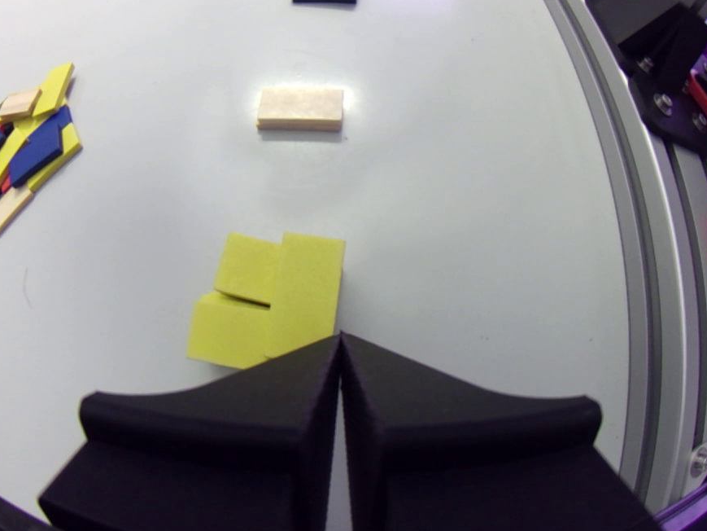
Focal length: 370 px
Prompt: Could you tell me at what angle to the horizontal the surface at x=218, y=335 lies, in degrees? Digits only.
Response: 3

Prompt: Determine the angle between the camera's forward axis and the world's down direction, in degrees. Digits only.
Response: 15

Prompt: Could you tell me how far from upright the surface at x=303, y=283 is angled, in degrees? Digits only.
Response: 83

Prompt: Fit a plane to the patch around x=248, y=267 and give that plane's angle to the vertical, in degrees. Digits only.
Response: 86

